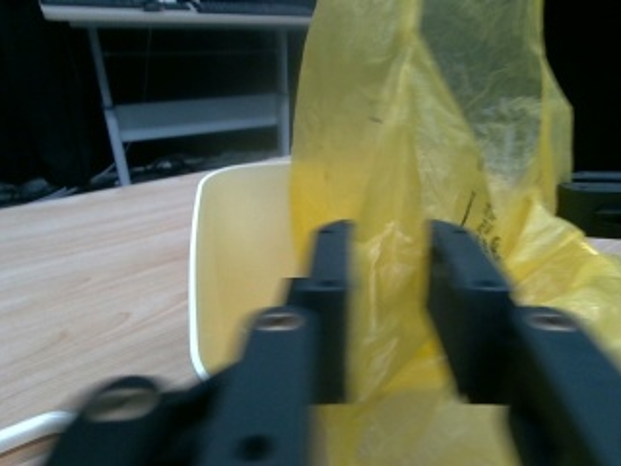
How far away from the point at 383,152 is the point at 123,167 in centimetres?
182.5

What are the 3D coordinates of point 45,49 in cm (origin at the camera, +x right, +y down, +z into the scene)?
(-98.9, -69.0, 167.1)

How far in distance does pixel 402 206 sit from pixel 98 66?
1.77 metres

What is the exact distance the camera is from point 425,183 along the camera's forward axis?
0.14 meters

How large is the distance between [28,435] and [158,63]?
1.91 m

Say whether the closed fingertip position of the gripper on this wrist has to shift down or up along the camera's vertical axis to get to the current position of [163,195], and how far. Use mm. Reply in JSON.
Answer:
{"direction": "up", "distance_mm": 52}

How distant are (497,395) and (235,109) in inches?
79.17

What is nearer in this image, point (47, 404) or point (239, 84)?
point (47, 404)

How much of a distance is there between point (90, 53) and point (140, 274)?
5.061ft

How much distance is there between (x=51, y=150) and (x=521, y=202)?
80.84 inches

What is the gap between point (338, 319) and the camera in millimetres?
80

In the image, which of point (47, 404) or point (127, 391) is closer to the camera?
point (127, 391)

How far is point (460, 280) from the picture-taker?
0.263 feet

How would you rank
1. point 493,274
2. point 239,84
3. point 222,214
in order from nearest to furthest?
1. point 493,274
2. point 222,214
3. point 239,84

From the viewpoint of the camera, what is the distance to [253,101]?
1993mm

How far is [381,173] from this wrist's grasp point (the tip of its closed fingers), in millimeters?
33

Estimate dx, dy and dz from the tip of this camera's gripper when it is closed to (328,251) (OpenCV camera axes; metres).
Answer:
(-0.016, -0.004, -0.018)

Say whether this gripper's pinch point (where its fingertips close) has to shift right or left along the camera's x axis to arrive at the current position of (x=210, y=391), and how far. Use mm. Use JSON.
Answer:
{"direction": "left", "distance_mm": 36}

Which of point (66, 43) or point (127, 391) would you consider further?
point (66, 43)

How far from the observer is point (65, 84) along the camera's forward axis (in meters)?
1.74

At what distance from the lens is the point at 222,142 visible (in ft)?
7.36

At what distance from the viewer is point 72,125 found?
1809mm

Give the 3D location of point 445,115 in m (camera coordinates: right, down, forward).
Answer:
(0.047, -0.041, 0.142)

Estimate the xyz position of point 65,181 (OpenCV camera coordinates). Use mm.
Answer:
(-1052, -222, 1911)

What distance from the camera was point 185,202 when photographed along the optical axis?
1.641ft

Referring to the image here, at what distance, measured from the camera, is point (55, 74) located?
1.72 metres

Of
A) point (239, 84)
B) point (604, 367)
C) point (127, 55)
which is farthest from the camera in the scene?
point (239, 84)
